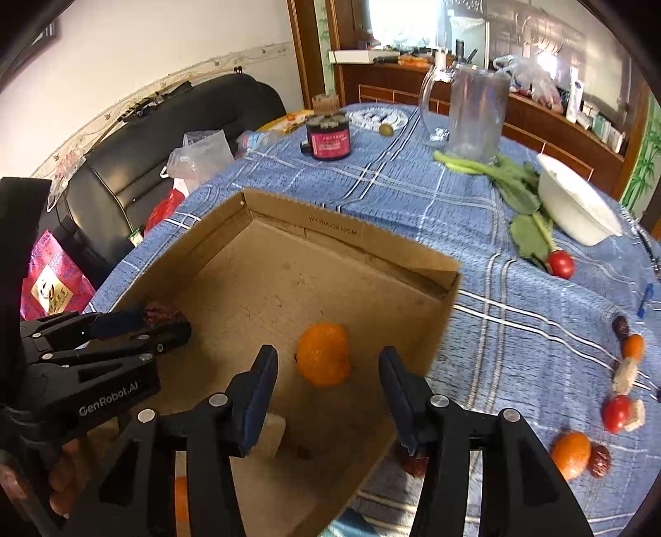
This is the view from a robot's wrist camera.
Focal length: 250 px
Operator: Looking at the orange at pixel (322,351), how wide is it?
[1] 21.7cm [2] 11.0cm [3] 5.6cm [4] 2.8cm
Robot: [4] 2.8cm
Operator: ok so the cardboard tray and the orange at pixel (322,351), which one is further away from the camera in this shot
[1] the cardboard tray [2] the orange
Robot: [1] the cardboard tray
